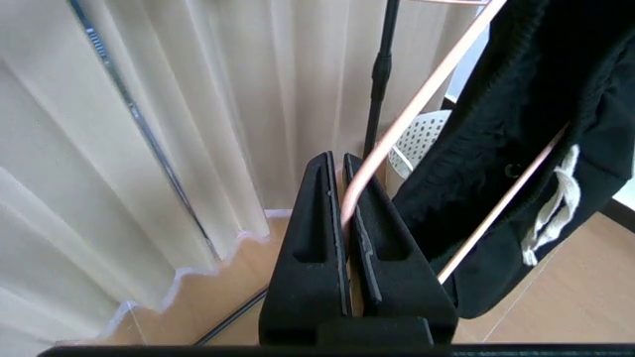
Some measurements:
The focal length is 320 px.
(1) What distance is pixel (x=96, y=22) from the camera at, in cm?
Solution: The depth is 51.7 cm.
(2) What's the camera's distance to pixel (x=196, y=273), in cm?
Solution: Pixel (x=196, y=273) sits about 114.2 cm away.
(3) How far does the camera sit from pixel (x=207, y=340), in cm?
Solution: It's about 103.4 cm away.
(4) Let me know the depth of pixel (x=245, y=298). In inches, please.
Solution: Looks like 44.3 in.
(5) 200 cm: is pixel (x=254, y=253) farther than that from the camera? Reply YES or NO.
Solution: NO
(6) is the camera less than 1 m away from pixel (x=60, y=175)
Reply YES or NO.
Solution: YES
